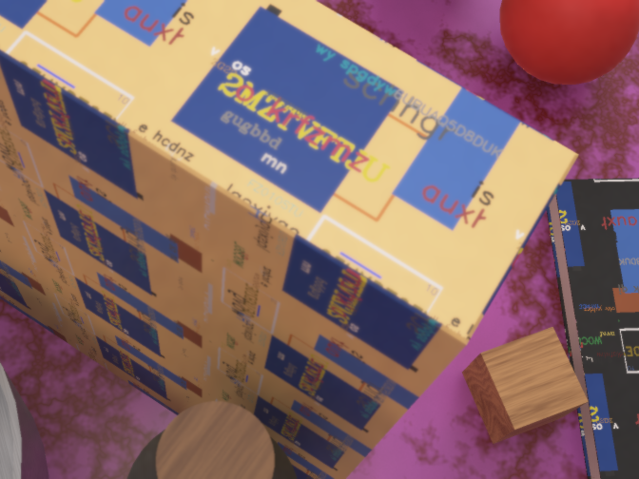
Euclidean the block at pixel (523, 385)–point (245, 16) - 11.5 inches
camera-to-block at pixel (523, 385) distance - 18.9 inches
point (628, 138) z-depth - 22.7 inches
